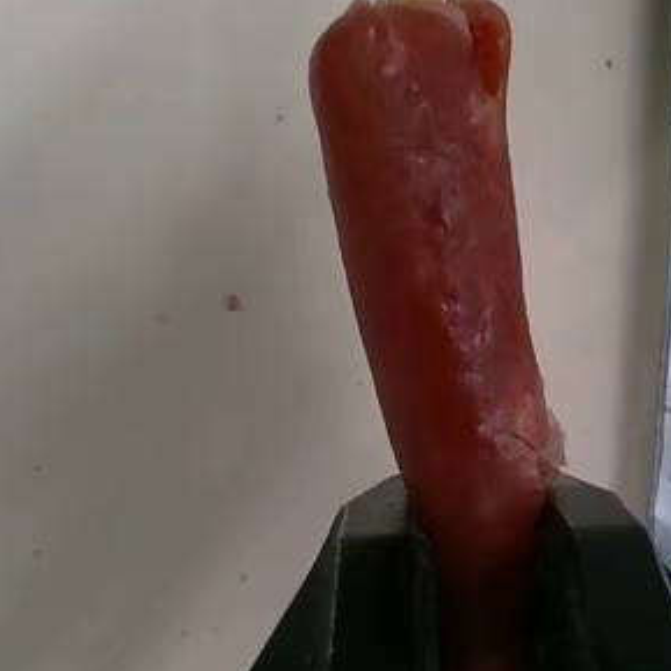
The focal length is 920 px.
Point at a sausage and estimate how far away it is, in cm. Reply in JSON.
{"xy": [412, 73], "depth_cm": 7.4}
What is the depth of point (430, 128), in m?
0.076
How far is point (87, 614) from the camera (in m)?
0.144
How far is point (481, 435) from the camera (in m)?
0.081
